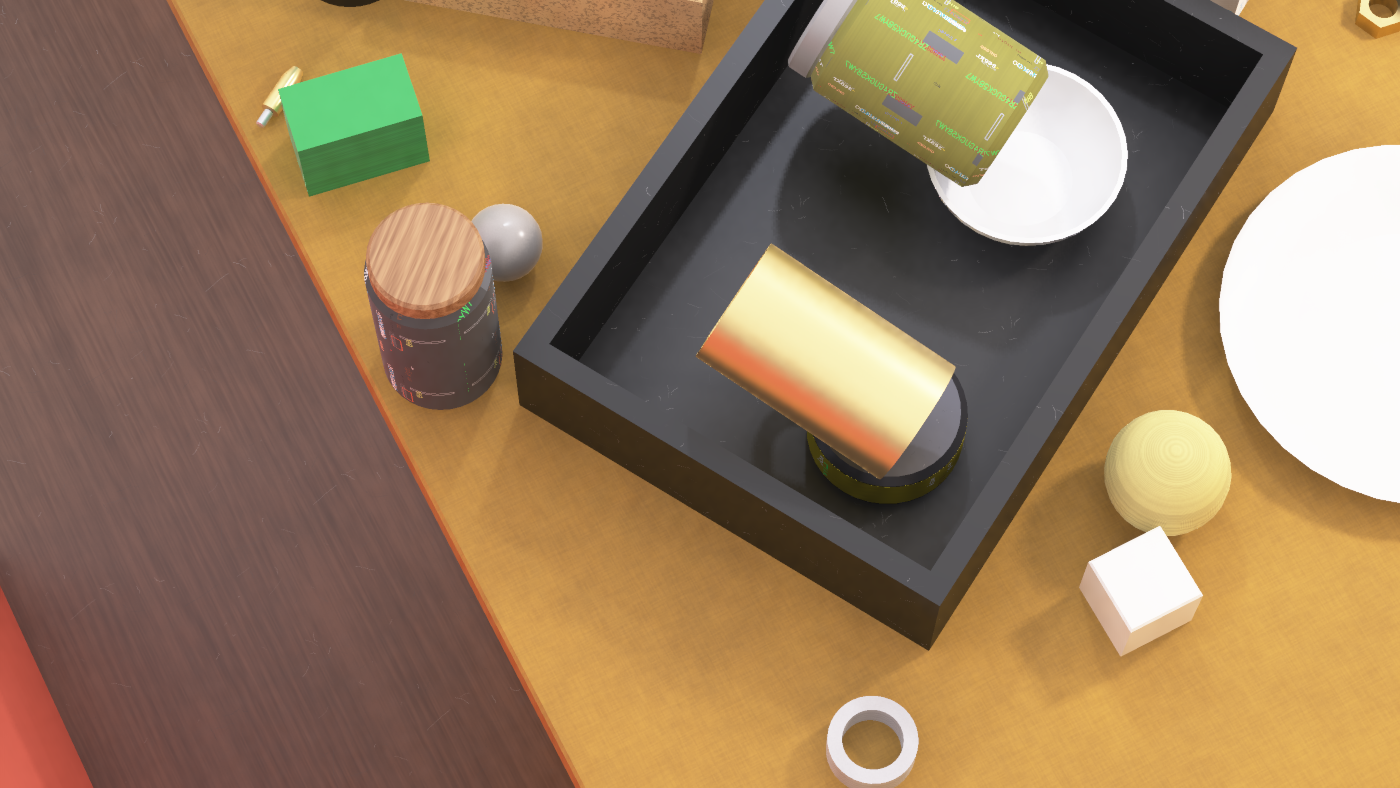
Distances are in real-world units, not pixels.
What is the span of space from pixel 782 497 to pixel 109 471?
0.988m

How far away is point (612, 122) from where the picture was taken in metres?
1.796

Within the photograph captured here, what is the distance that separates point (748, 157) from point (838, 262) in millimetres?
81

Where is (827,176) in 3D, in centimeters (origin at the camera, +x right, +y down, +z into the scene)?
(7.1, -12.2, 178.0)

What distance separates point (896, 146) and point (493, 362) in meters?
0.265

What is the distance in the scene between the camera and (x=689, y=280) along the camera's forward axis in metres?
1.756

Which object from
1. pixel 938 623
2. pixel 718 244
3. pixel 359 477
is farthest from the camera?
pixel 359 477

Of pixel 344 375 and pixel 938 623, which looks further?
pixel 344 375

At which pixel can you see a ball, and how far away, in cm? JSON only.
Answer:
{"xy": [509, 240], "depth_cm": 172.2}

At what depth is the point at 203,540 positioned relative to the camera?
2460 mm

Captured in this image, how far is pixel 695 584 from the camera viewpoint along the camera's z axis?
1.692 meters

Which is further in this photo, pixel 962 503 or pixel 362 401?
pixel 362 401

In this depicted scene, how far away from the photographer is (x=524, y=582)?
1.692 metres

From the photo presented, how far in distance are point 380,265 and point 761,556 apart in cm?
26.2

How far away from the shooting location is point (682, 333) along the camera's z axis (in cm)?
174.4

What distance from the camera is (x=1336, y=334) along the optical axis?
174.5 centimetres

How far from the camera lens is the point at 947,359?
1.739 metres

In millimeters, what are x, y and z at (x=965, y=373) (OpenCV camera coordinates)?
(145, -11, 1736)
